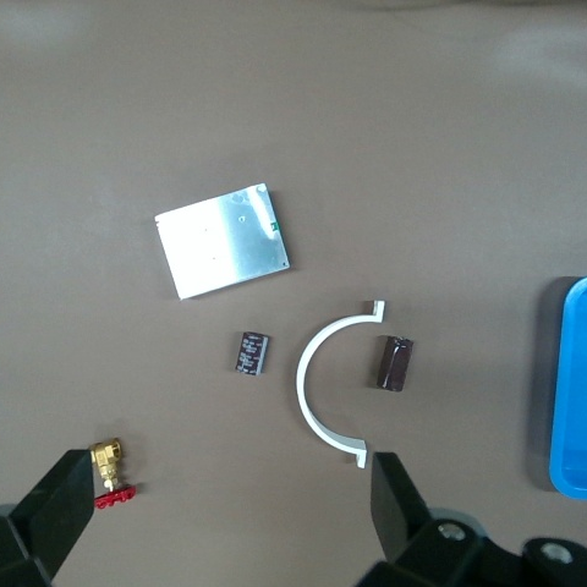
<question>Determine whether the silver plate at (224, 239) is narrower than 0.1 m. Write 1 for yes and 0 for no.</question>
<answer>0</answer>
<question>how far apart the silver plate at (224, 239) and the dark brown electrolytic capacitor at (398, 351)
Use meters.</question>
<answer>about 0.236 m</answer>
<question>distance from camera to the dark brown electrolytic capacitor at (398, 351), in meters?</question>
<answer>about 0.545 m</answer>
